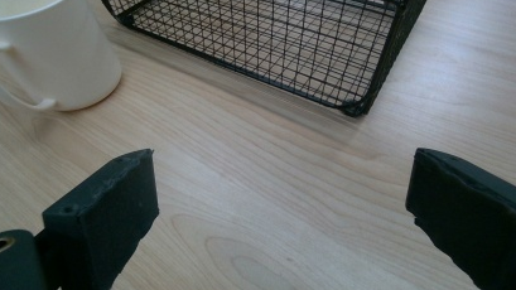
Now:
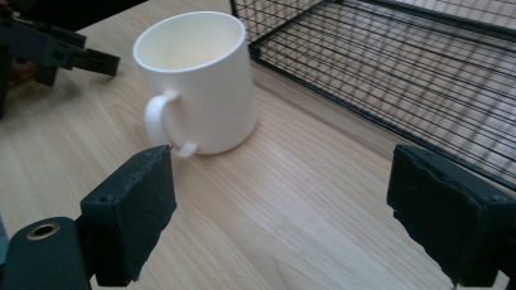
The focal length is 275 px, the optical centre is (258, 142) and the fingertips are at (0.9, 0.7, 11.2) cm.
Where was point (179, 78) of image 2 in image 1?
[7, 27]
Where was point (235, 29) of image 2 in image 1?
out of view
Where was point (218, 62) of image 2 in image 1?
[48, 9]
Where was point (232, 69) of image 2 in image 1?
[68, 17]
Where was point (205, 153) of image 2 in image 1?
[68, 109]
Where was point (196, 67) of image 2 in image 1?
[20, 15]
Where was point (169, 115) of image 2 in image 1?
[11, 68]
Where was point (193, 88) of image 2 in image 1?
[27, 38]
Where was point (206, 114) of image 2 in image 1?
[51, 65]
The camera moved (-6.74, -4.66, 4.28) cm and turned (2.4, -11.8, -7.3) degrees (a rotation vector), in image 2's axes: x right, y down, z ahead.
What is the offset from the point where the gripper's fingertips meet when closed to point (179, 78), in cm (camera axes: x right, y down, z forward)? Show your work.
Match in image 1: (7, 27)
Lens distortion: small
Corrected for the turn = (7, 27) rotated by (-2.4, 11.8, 7.3) degrees = (111, 32)
Disparity in x = 111 − 179 = -68 px
Pixels from centre = 111 − 258 = -147 px
Depth = (focal length × move right − pixels from centre × move ahead) ÷ disparity = (275 × (-6.74) − (-147) × 4.28) ÷ (-68) = (-1853.5 − (-629.16)) ÷ (-68) = -1224.34 ÷ (-68) = 18.0 cm
Right of the camera = (x − centre x) × depth ÷ focal length = (179 − 258) × 18.0 ÷ 275 = -5.2 cm
Down from the camera = (y − centre y) × depth ÷ focal length = (78 − 142) × 18.0 ÷ 275 = -4.2 cm
Offset = (right, down, depth) − fingertips = (-5.2, -4.2, 18.0) − (0.9, 0.7, 11.2) = (-6.1, -4.9, 6.8) cm
Between the fingers? no
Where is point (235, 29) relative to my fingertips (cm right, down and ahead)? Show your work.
Match in image 1: out of view, so can't triangulate
Depth by eye ≈ 21.1 cm
Right of the camera = (x − centre x) × depth ÷ focal length = (235 − 258) × 21.1 ÷ 275 = -1.8 cm
Down from the camera = (y − centre y) × depth ÷ focal length = (29 − 142) × 21.1 ÷ 275 = -8.7 cm
Offset = (right, down, depth) − fingertips = (-1.8, -8.7, 21.1) − (0.9, 0.7, 11.2) = (-2.7, -9.4, 9.9) cm
Between the fingers? no
